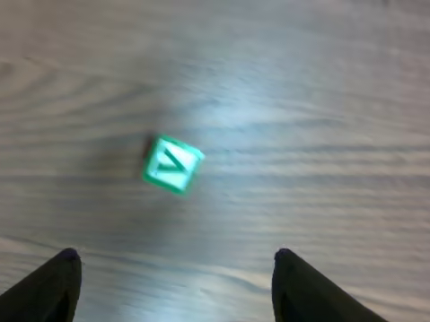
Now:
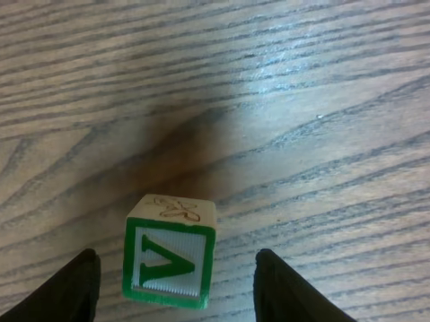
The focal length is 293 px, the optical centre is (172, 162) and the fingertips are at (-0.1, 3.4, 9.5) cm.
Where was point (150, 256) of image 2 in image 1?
[165, 158]
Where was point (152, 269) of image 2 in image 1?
[164, 166]
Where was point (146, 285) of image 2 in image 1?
[158, 175]
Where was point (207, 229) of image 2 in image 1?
[197, 152]
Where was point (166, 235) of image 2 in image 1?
[176, 149]
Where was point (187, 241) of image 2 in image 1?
[185, 155]
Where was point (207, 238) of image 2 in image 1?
[196, 157]
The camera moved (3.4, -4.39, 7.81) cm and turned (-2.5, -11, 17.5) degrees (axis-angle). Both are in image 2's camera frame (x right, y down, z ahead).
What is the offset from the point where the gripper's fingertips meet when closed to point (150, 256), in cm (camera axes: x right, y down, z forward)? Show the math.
Match in image 1: (165, 158)
Lens distortion: small
Corrected for the turn = (165, 158) rotated by (2.5, 11, -17.5) degrees = (218, 139)
Shift in y = 139 − 256 = -117 px
Pixels from centre = 139 − 162 = -23 px
Depth = (focal length × move down − pixels from centre × move ahead) / shift = (293 × (-4.39) − (-23) × 7.81) / (-117) = (-1286.27 − (-179.63)) / (-117) = -1106.64 / (-117) = 9.5 cm
Right of the camera = (x − centre x) × depth / focal length = (150 − 172) × 9.5 / 293 = -0.7 cm
Down from the camera = (y − centre y) × depth / focal length = (256 − 162) × 9.5 / 293 = 3.0 cm
Offset = (right, down, depth) − fingertips = (-0.7, 3.0, 9.5) − (-0.1, 3.4, 9.5) = (-0.6, -0.4, 0.0) cm
Would closing now pinch that exact spot? yes
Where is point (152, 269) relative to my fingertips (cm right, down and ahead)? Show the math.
Match in image 1: (164, 166)
Lens distortion: small
Corrected for the turn = (164, 166) rotated by (2.5, 11, -17.5) degrees = (219, 147)
Shift in y = 147 − 269 = -122 px
Pixels from centre = 147 − 162 = -15 px
Depth = (focal length × move down − pixels from centre × move ahead) / shift = (293 × (-4.39) − (-15) × 7.81) / (-122) = (-1286.27 − (-117.15)) / (-122) = -1169.12 / (-122) = 9.6 cm
Right of the camera = (x − centre x) × depth / focal length = (152 − 172) × 9.6 / 293 = -0.7 cm
Down from the camera = (y − centre y) × depth / focal length = (269 − 162) × 9.6 / 293 = 3.5 cm
Offset = (right, down, depth) − fingertips = (-0.7, 3.5, 9.6) − (-0.1, 3.4, 9.5) = (-0.6, 0.1, 0.1) cm
Would closing now pinch that exact spot? yes
